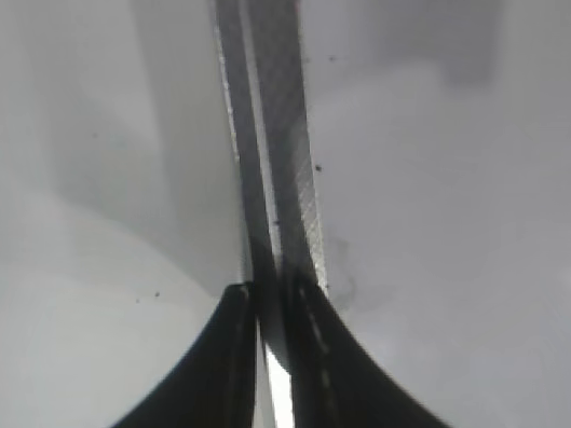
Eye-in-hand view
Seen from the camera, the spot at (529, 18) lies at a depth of 0.126 metres.
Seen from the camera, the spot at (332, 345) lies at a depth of 0.091 metres.
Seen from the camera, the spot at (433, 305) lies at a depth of 0.152 metres.
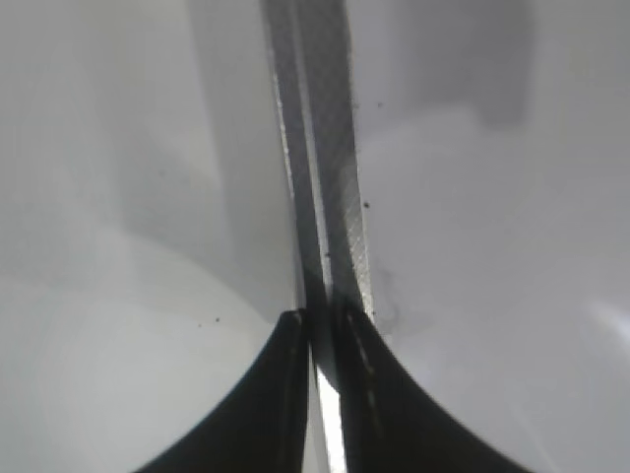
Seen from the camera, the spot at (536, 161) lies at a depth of 0.138 metres.
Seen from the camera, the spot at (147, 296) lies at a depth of 0.140 metres.
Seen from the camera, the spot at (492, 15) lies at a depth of 0.124 metres.
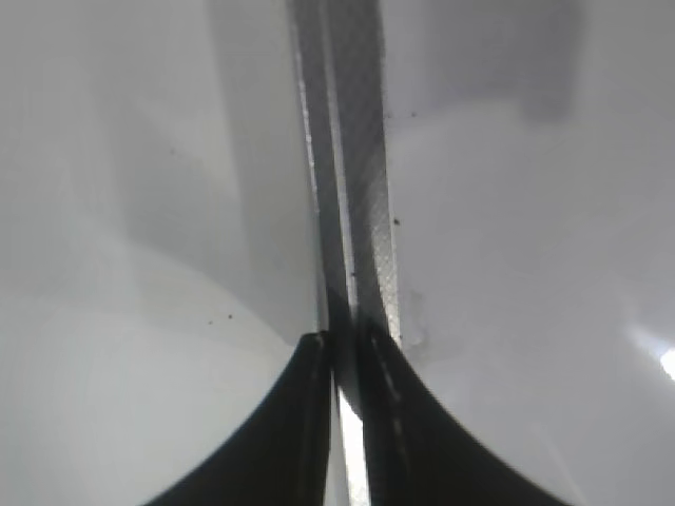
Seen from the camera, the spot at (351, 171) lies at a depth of 0.124 metres.
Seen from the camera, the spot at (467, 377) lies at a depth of 0.158 metres.
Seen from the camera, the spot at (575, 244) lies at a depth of 0.152 metres.
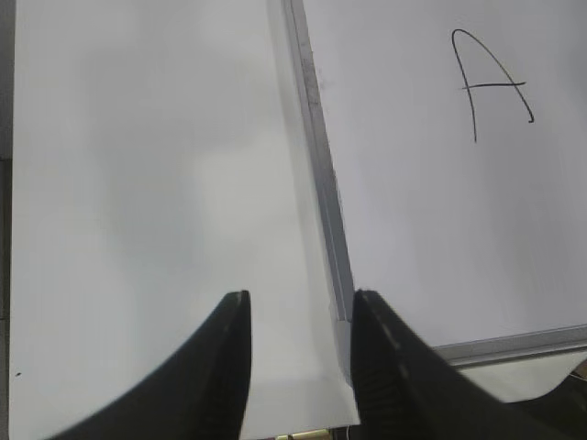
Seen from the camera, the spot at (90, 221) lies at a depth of 0.399 metres.
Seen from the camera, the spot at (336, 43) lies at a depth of 0.431 metres.
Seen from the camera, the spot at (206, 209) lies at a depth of 0.398 metres.
